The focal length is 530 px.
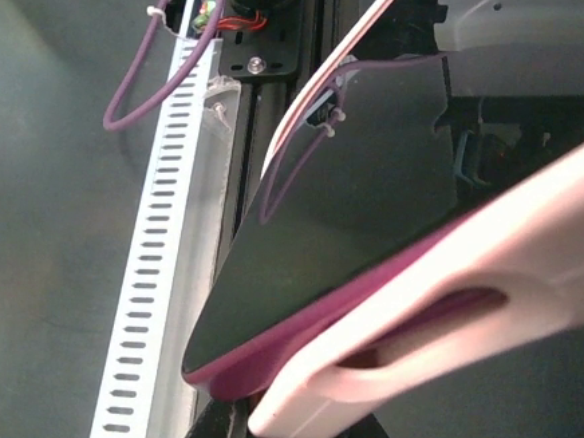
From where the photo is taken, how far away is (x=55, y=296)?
39.0 centimetres

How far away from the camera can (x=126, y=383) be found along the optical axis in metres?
0.352

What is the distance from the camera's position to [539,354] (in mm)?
326

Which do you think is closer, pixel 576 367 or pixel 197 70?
pixel 576 367

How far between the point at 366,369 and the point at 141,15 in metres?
0.525

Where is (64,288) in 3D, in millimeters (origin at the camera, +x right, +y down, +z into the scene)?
(-173, 53, 391)

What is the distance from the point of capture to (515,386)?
0.319 meters

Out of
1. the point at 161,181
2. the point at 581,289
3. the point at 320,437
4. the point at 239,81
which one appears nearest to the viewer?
the point at 581,289

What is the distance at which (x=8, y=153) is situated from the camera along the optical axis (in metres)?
0.461

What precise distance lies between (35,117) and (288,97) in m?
0.238

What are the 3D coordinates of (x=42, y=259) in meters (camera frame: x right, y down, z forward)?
(-0.198, 0.032, 0.406)

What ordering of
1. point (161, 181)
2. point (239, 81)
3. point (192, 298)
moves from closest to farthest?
point (192, 298) < point (161, 181) < point (239, 81)

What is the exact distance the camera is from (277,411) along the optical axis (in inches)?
2.84

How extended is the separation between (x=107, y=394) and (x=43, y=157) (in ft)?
0.731

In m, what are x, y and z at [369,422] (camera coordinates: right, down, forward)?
(0.011, 0.029, 0.074)

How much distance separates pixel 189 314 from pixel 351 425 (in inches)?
12.22

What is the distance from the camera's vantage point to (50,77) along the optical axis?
0.496 metres

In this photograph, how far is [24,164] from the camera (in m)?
0.453

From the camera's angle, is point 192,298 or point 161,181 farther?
point 161,181

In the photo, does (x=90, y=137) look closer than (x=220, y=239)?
No

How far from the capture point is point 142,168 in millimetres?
430

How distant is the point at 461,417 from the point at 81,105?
40.3 cm

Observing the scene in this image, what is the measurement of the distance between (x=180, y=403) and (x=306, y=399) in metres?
0.300
